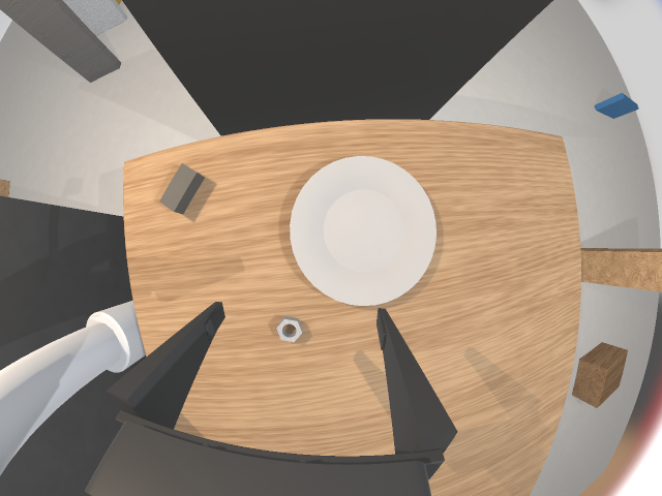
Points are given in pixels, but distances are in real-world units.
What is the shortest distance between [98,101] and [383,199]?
183.3cm

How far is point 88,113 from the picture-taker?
1.001 meters

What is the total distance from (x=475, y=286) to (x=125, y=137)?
5.261 feet

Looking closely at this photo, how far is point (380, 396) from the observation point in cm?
31.2

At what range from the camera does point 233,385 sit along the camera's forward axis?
29.5 cm

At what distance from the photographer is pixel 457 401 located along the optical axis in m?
0.323

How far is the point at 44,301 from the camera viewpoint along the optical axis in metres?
0.299

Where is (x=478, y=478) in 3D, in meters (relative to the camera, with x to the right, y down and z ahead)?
(0.297, 0.466, 0.334)

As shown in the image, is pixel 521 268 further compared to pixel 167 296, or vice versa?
pixel 521 268

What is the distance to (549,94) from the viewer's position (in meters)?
1.281

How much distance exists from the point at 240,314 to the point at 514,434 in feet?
1.779

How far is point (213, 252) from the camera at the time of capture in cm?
29.2

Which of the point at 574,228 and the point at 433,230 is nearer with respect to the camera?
the point at 433,230

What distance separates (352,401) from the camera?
0.308 metres

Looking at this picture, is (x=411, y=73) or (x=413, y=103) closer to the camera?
(x=411, y=73)

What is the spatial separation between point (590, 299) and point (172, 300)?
2.422m

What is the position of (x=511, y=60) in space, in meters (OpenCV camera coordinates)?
(1.276, -1.327, 1.247)

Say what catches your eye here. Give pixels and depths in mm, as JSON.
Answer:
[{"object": "nut", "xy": [287, 335], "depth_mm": 293}, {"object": "block", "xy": [181, 189], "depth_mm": 263}, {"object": "plate", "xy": [363, 230], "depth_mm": 304}]
